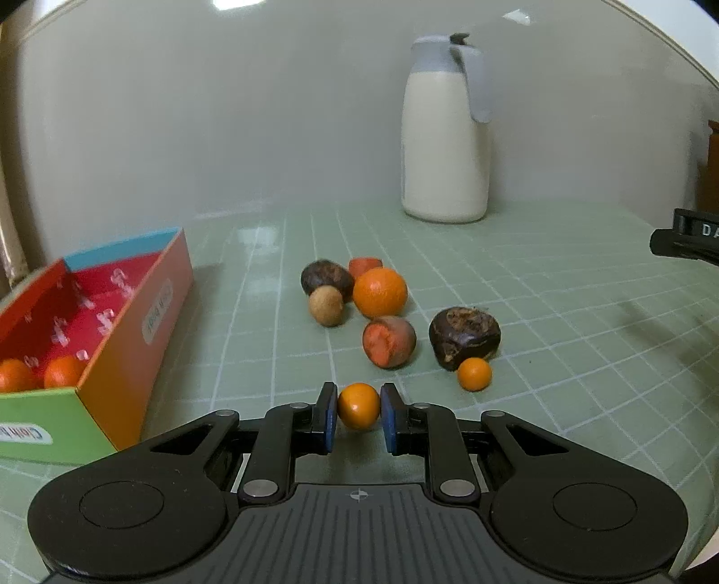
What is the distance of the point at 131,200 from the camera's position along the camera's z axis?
1.534ft

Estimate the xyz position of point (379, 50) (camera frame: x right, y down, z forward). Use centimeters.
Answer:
(3.4, -40.4, 41.0)

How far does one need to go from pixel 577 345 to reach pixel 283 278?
0.859 feet

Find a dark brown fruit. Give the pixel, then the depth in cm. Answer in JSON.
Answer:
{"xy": [465, 337], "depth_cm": 18.6}

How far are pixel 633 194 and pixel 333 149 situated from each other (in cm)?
71.9

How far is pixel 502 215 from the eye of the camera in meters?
0.472

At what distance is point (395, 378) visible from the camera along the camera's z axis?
0.194 m

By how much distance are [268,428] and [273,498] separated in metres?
0.030

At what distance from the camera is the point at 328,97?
0.443 m

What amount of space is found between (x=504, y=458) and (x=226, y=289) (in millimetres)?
286

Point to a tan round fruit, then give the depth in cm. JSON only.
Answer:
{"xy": [326, 306], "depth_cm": 23.1}

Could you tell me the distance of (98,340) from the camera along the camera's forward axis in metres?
0.228

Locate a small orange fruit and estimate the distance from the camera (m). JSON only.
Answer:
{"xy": [358, 405], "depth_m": 0.143}

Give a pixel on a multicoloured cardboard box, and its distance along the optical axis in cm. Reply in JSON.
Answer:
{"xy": [135, 324], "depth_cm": 17.2}

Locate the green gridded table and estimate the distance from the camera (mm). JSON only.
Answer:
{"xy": [562, 315], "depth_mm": 238}

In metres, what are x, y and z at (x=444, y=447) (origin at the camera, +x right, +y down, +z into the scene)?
(0.022, 0.035, 0.077)

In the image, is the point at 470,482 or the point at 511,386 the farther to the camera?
the point at 511,386

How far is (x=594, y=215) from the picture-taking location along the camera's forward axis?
499mm

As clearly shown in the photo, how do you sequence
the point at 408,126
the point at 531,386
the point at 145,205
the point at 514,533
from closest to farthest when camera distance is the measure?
1. the point at 514,533
2. the point at 531,386
3. the point at 408,126
4. the point at 145,205

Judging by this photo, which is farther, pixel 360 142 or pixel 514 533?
pixel 360 142

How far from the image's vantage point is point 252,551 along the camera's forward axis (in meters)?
0.042

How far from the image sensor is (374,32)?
39.2cm
